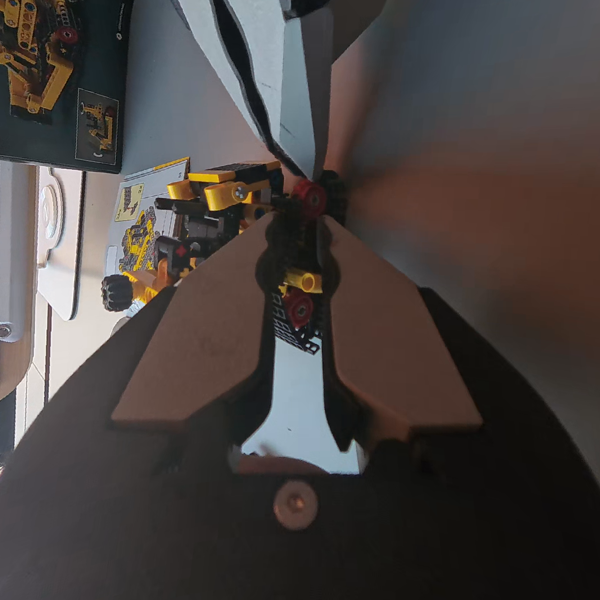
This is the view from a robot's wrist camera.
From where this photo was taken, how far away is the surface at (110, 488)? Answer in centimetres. approx. 5.9 centimetres
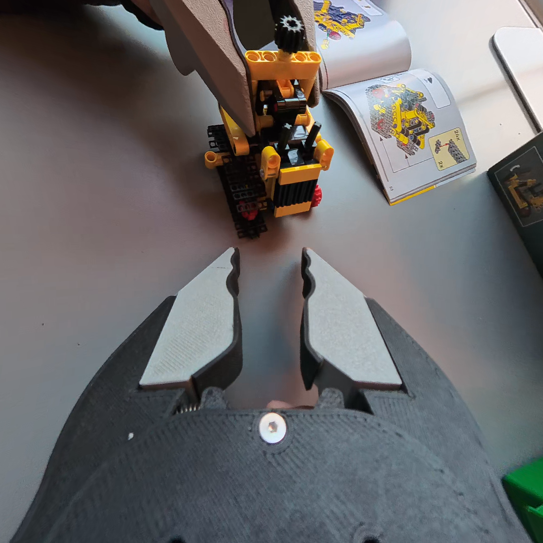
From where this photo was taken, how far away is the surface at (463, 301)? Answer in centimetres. approx. 17.1 centimetres
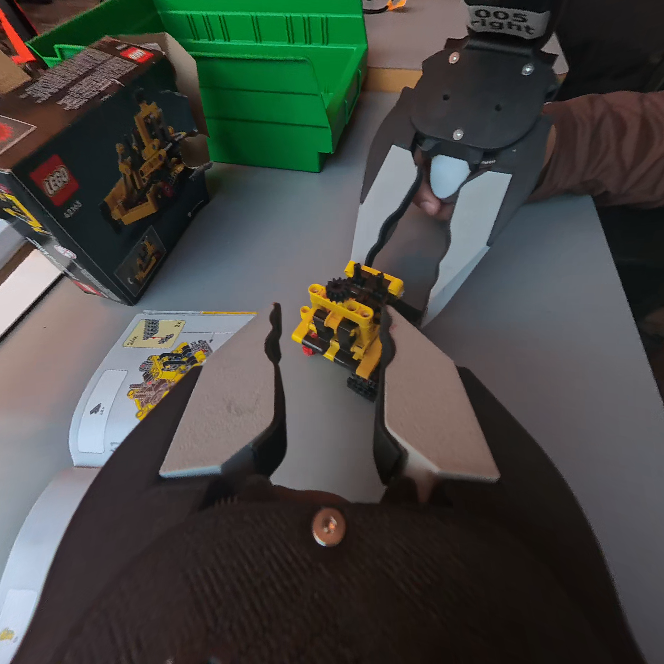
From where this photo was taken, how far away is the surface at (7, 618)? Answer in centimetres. approx. 13.5 centimetres
